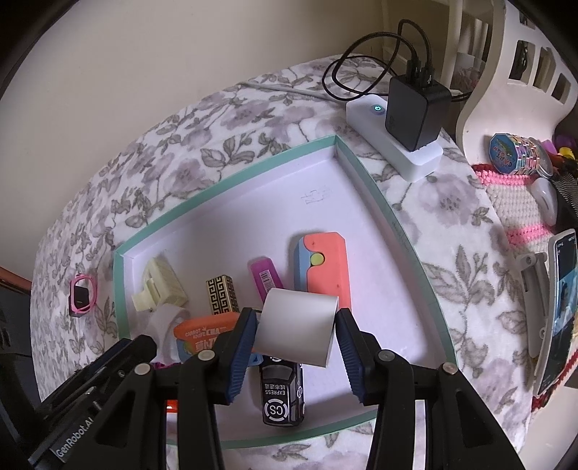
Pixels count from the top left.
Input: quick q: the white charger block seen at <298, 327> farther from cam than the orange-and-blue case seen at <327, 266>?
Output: no
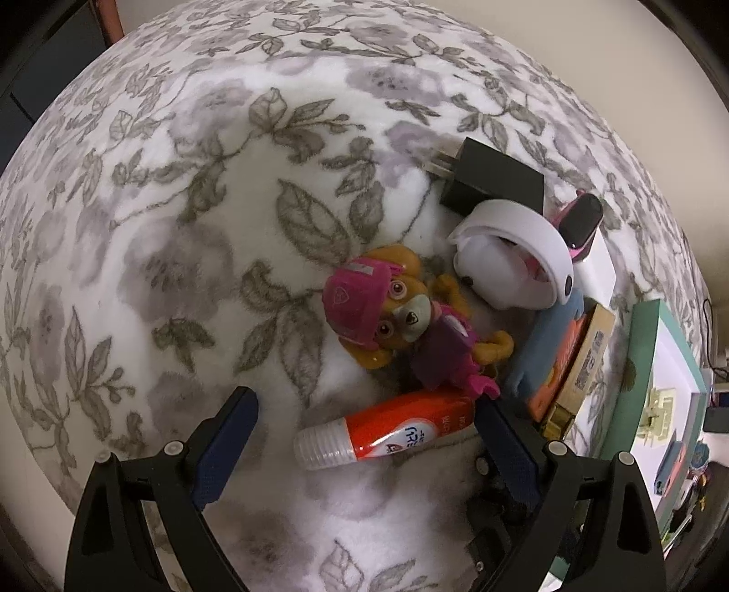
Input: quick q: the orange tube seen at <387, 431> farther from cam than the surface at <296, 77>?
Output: no
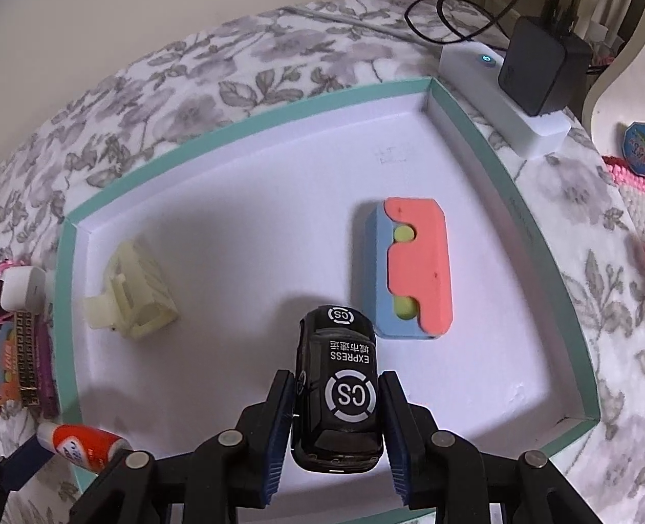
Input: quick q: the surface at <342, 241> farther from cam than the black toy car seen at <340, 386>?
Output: yes
